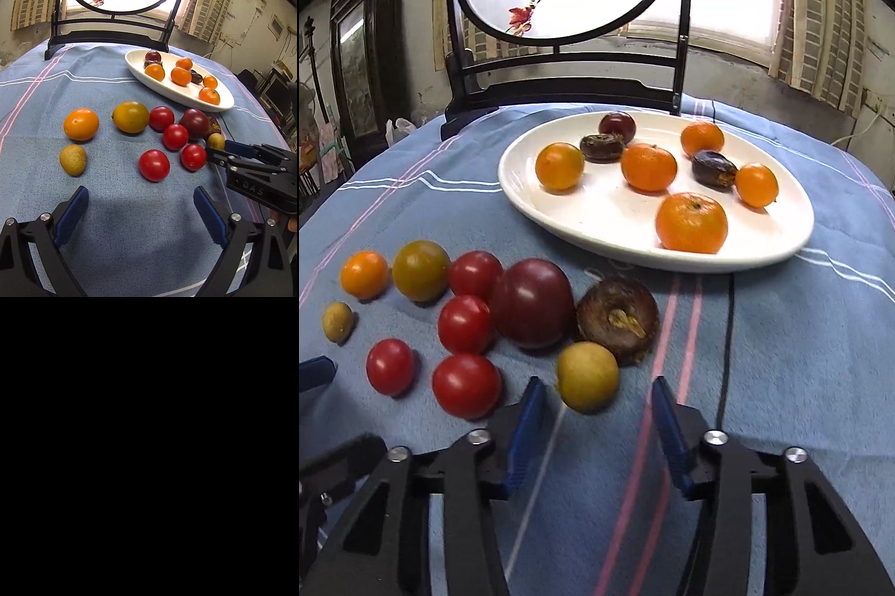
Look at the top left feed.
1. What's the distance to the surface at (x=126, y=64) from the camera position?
roughly 285 mm
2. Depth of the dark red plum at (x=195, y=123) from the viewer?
roughly 164 mm
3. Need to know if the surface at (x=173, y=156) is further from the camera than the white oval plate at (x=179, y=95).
no
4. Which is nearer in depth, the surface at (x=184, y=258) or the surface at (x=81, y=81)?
the surface at (x=184, y=258)
